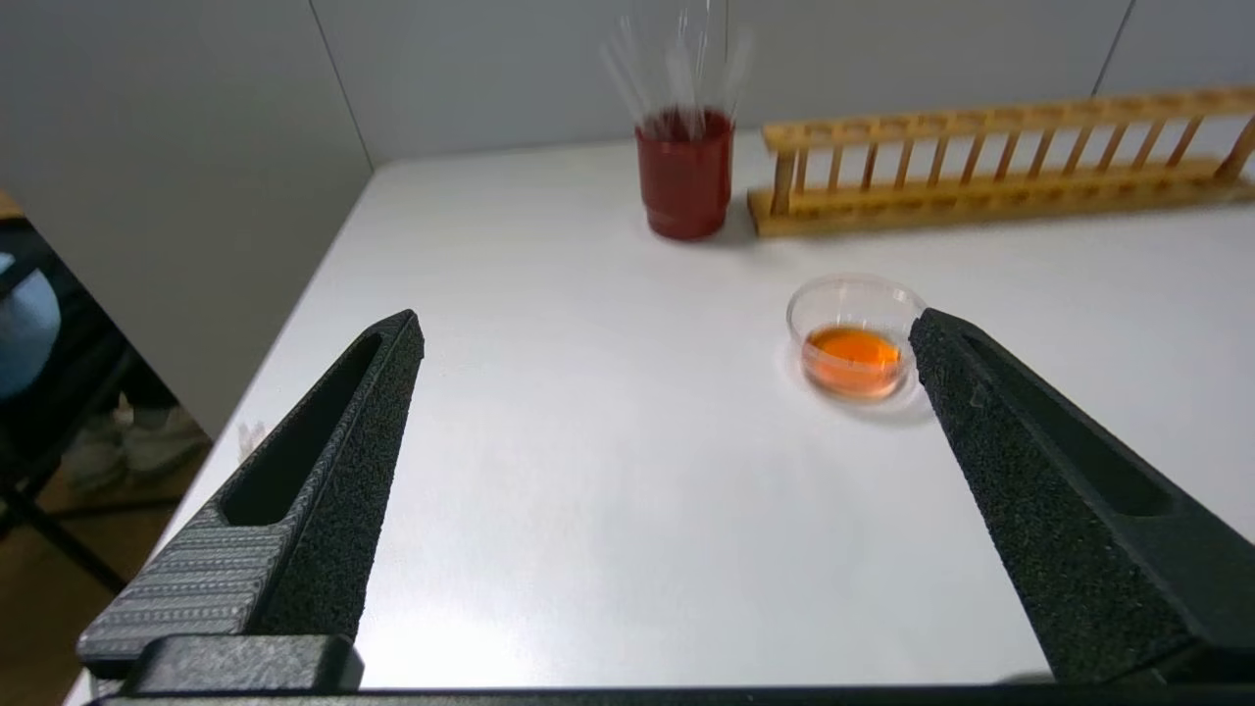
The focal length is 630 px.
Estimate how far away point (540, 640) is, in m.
0.300
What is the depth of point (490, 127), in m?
0.706
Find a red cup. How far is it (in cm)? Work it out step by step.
Location: (686, 165)
Endpoints: (680, 239), (684, 116)
Apparent size = sqrt((684 - 680)^2 + (239 - 116)^2) = 123 px
Real size ≈ 10.3 cm
Distance = focal length * real size / apparent size = 630 * 10.3 / 123 = 52.8 cm
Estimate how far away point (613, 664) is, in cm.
28.8
